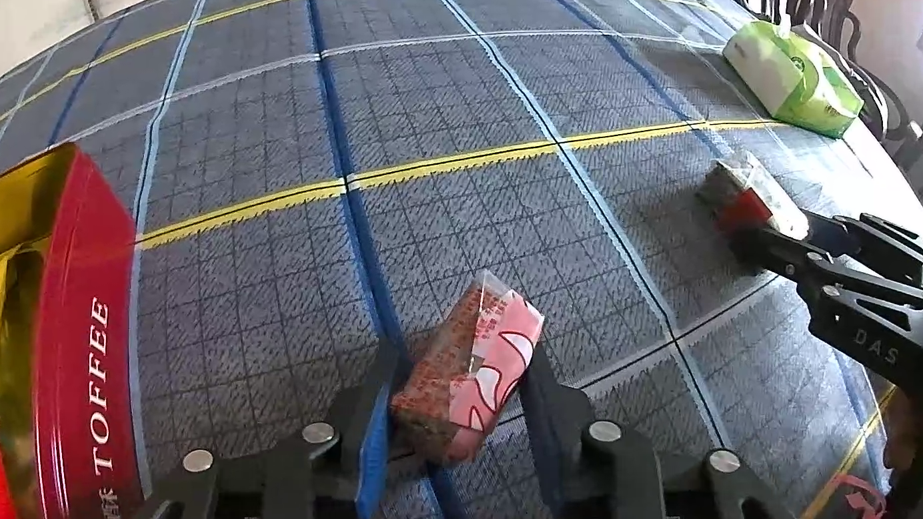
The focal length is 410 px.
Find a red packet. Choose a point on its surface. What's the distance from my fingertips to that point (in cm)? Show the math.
Where the fingertips would meet: pixel (461, 356), depth ≈ 13.1 cm
Red packet: pixel (455, 393), depth ≈ 9.4 cm
Forward = object depth − fingertip depth = 9.4 − 13.1 = -3.7 cm
Right of the fingertips ≈ -0.1 cm
Down from the fingertips ≈ 0.0 cm
Straight-line distance = √(forward² + right² + down²) = √((-3.7)² + (-0.1)² + 0.0²) = 3.7 cm
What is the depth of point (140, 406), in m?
0.105
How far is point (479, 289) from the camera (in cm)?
11.4
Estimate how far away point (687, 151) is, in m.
0.210
